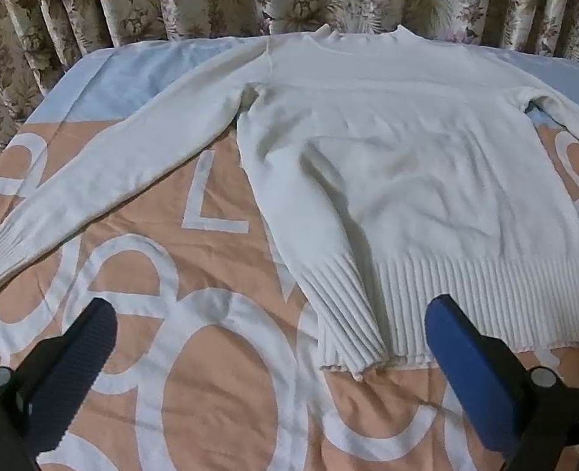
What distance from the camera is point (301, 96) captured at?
461 millimetres

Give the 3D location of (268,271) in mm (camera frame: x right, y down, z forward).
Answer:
(-17, 30, 309)

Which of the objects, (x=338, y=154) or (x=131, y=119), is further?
(x=131, y=119)

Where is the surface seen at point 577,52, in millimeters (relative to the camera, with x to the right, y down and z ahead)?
(711, -406, 622)

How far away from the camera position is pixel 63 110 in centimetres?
46.5

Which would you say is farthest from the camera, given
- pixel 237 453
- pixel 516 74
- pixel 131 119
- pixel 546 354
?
pixel 516 74

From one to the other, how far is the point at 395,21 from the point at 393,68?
286 millimetres

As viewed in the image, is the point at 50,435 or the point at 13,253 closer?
the point at 50,435

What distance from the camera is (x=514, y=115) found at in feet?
1.364

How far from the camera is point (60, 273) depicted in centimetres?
30.8

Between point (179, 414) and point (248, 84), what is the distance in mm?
379

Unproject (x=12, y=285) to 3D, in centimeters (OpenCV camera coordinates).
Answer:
(-27.2, 5.9, 29.6)

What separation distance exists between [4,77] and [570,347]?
129.8cm

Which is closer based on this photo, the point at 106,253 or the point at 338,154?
the point at 106,253

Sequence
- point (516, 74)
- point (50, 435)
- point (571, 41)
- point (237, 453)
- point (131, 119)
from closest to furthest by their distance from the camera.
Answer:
1. point (50, 435)
2. point (237, 453)
3. point (131, 119)
4. point (516, 74)
5. point (571, 41)

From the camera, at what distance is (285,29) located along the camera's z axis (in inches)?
29.82

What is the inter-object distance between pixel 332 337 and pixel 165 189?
230 mm

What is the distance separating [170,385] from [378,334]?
0.153 meters

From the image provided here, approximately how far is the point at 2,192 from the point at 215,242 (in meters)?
0.301

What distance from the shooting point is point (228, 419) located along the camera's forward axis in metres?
0.236

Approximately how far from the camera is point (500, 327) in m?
0.262

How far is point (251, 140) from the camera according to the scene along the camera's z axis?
38.9cm

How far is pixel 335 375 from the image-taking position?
255 millimetres
